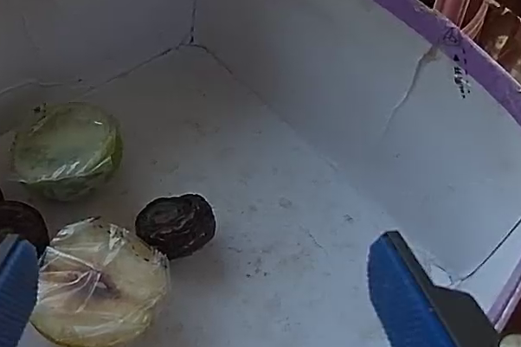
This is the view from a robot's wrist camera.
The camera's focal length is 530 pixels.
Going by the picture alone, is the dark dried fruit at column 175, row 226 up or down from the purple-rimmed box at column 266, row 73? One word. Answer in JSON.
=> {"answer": "down"}
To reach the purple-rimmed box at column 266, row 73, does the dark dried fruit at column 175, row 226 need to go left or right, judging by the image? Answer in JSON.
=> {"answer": "right"}
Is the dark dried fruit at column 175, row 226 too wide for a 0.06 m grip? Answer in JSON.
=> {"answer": false}
